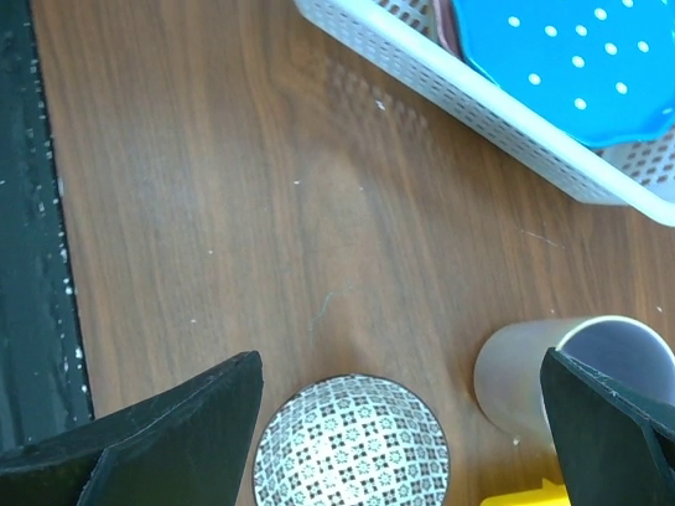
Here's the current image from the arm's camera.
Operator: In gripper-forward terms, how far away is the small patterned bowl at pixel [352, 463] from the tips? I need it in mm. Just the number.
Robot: 48
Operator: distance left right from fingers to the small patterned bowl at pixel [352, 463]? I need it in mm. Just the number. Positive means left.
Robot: +35
